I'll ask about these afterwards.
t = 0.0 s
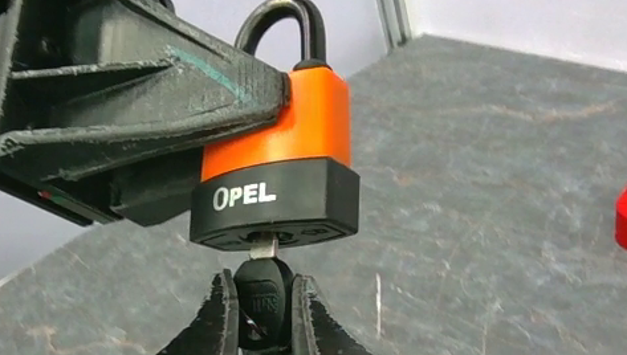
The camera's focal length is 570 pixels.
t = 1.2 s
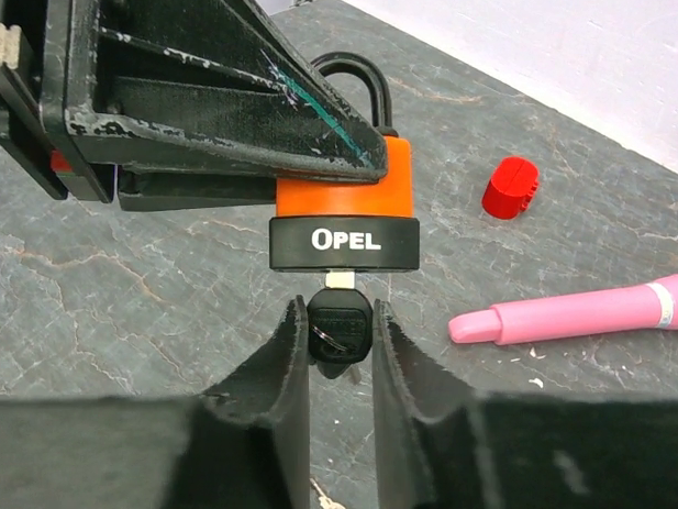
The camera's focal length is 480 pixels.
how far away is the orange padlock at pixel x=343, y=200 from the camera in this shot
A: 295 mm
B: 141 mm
B: 141 mm
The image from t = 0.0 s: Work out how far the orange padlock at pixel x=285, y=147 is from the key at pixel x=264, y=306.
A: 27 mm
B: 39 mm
B: 39 mm
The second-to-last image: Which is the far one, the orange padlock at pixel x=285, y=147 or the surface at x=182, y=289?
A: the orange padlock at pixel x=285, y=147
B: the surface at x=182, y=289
B: the surface at x=182, y=289
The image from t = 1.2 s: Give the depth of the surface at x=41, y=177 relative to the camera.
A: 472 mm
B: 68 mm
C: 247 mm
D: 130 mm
D: 130 mm
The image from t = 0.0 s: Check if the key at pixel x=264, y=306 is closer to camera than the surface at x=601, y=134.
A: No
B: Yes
B: Yes
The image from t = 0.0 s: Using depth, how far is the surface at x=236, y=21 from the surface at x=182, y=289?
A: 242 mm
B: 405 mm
B: 405 mm
